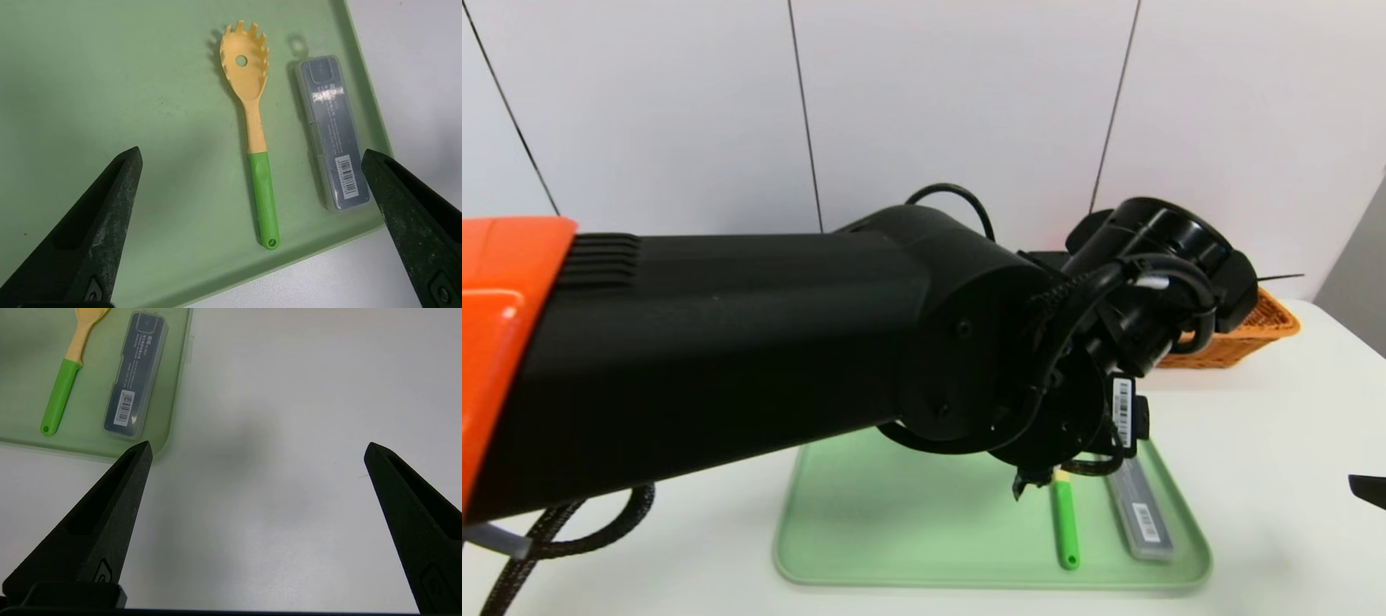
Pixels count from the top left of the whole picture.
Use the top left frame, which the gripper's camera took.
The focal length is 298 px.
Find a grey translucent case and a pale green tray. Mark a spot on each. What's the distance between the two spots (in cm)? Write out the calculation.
Grey translucent case: at (333, 132), depth ≈ 23.6 cm
Pale green tray: at (52, 92), depth ≈ 21.9 cm
Offset in the image plane ≈ 21.6 cm
Depth offset = 23.6 − 21.9 = 1.7 cm
Total distance = √(offset in the image plane² + depth offset²) = √(21.6² + 1.7²) = 21.7 cm
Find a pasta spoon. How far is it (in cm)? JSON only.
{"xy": [254, 132], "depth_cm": 22.8}
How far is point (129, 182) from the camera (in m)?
0.108
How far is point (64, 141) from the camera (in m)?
0.219
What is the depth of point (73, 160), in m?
0.219
